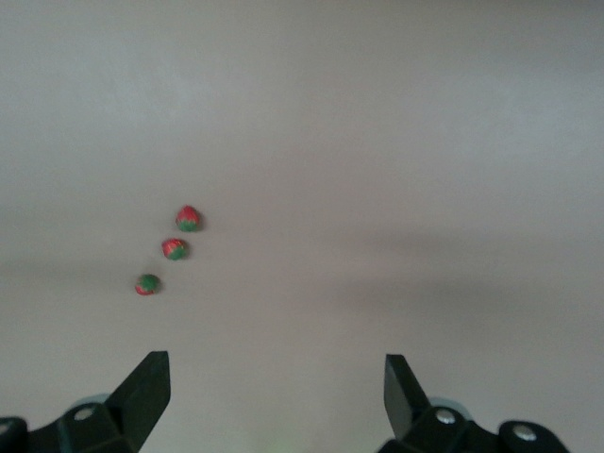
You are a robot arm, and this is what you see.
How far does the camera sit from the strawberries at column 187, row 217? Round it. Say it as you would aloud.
Fifty-four centimetres.
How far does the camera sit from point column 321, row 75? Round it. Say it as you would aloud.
Fifty-one centimetres.
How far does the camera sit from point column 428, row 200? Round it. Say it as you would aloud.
Fifty-five centimetres.
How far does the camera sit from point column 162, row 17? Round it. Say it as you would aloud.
Forty-nine centimetres.
